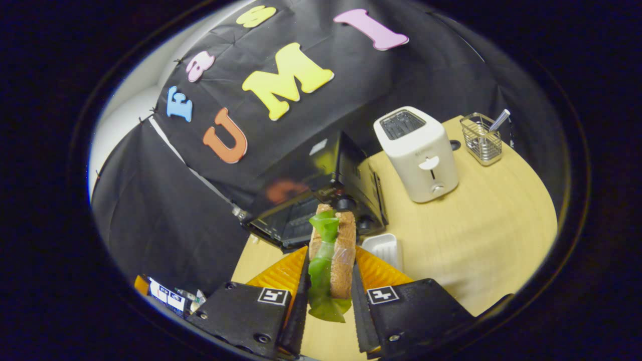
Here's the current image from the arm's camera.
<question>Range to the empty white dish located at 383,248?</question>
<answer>29.4 cm</answer>
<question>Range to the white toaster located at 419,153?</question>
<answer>23.5 cm</answer>
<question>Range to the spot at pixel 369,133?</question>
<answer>61.6 cm</answer>
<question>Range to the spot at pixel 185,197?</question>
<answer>71.3 cm</answer>
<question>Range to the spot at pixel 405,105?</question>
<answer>49.6 cm</answer>
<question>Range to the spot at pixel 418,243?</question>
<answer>26.1 cm</answer>
